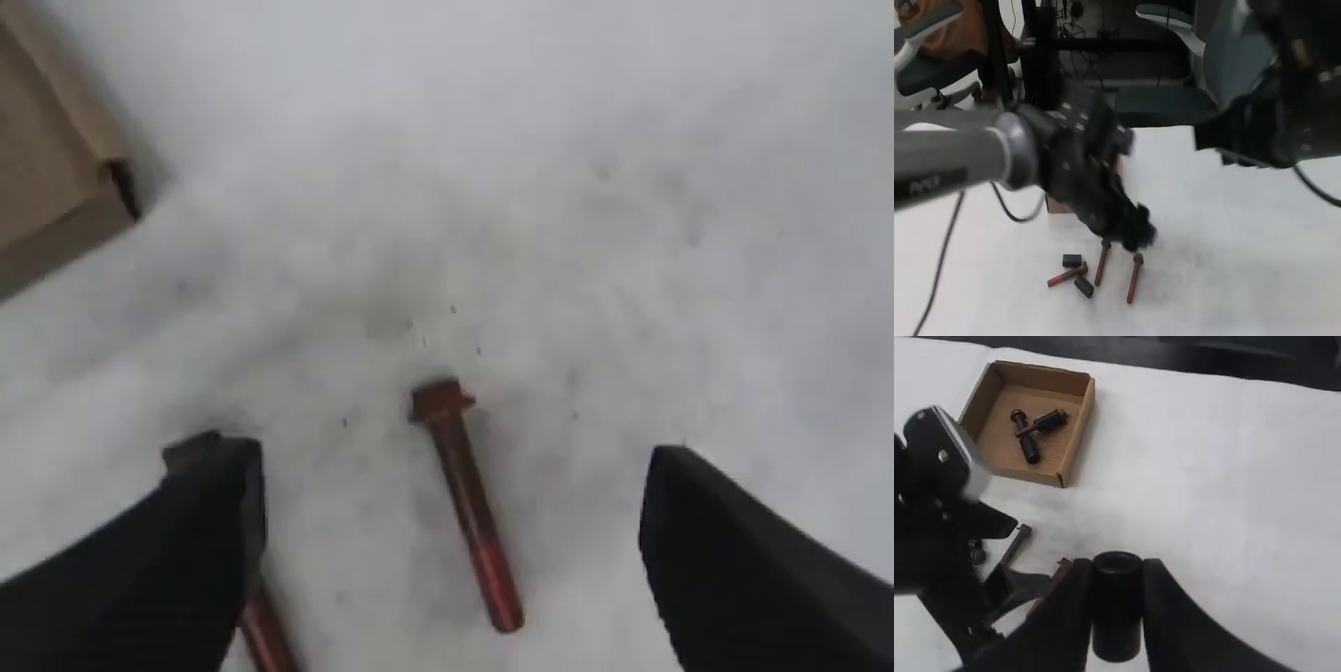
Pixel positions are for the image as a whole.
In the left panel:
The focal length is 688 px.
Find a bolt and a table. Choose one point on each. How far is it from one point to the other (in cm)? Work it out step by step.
Bolt: pixel (468, 512), depth: about 19.9 cm
Table: pixel (629, 168), depth: about 24.2 cm
Difference in the image plane: about 12.2 cm
Depth difference = 24.2 - 19.9 = 4.3 cm
Total distance = sqrt(difference in the image plane^2 + depth difference^2) = sqrt(12.2^2 + 4.3^2) = 12.9 cm
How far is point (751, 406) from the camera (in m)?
0.23
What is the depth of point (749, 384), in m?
0.23
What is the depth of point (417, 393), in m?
0.20
